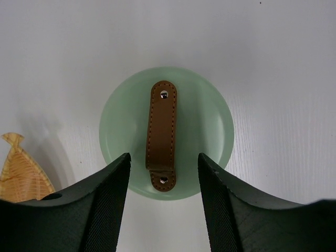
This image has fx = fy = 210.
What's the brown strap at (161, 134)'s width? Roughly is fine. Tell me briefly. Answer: The brown strap at (161, 134) measures 2 cm across.
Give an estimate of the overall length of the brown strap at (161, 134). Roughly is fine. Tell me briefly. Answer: A ruler laid along the brown strap at (161, 134) would read about 8 cm.
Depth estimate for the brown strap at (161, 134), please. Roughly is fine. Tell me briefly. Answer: The range from the camera to the brown strap at (161, 134) is 14 cm.
